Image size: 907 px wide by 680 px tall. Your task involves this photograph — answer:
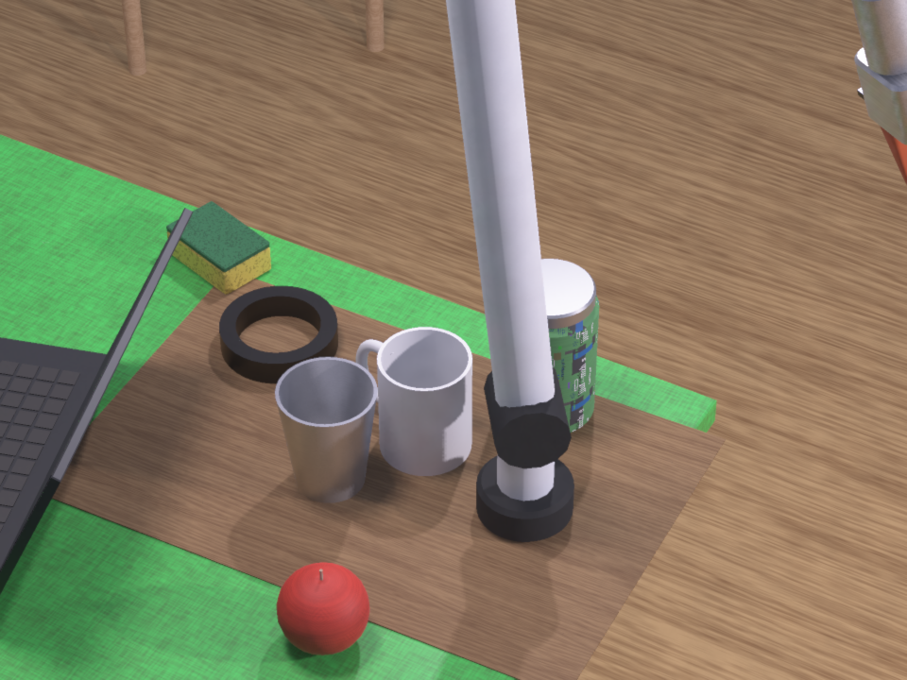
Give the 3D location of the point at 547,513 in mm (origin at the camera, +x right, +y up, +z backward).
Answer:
(77, -141, -2039)

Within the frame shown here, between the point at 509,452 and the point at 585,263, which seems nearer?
the point at 509,452

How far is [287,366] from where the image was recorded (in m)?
2.190

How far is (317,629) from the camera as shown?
1927 millimetres

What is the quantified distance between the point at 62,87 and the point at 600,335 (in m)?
1.007

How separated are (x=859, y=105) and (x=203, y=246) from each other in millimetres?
1840

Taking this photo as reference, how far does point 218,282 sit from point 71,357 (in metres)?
0.160

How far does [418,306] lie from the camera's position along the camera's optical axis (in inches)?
89.82

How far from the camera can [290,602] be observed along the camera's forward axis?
1935mm

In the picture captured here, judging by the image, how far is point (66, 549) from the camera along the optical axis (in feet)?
6.743

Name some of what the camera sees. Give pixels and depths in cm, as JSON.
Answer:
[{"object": "cup", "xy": [327, 425], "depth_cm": 201.8}, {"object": "mug", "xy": [423, 399], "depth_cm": 205.8}]

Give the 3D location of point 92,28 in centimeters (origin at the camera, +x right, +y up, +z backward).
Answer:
(-58.4, 50.3, -405.1)

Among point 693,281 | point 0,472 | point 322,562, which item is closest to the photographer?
point 322,562

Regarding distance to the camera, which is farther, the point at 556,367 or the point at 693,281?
the point at 693,281

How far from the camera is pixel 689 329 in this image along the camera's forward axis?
3.503 meters

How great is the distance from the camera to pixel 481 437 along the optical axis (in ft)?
7.058

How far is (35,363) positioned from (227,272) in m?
0.194

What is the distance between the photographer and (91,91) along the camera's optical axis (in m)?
3.924
